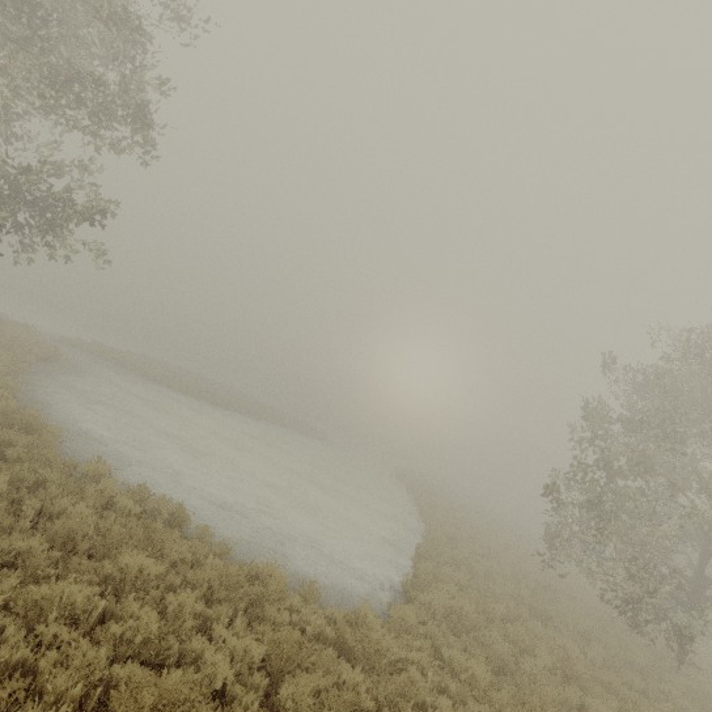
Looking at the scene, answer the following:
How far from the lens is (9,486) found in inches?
291

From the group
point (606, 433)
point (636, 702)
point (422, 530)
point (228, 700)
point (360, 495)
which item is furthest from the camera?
point (360, 495)

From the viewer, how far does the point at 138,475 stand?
1161cm

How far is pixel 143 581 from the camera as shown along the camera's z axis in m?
6.29

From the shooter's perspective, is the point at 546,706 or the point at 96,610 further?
the point at 546,706

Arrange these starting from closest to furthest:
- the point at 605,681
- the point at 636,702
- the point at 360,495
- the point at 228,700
the point at 228,700, the point at 636,702, the point at 605,681, the point at 360,495

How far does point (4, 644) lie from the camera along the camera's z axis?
14.0 ft

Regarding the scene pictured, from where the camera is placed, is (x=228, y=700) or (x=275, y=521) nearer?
(x=228, y=700)

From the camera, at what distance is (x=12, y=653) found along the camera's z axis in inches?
165

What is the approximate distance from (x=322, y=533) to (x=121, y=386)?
1643 centimetres

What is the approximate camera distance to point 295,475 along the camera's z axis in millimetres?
22374

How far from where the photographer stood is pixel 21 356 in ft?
59.1

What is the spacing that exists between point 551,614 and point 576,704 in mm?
6097

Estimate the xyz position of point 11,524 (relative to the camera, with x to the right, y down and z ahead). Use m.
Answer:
(-5.36, 2.62, 6.52)

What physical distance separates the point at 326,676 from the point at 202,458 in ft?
41.9

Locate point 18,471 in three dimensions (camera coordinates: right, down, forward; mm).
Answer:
(-5956, 2050, 7396)

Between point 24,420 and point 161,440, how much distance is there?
271 inches

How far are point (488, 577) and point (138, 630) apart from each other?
14270 mm

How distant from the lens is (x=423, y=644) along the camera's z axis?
330 inches

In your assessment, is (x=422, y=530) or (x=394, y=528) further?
(x=422, y=530)

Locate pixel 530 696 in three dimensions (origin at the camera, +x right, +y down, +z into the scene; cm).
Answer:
(297, 580, 719)
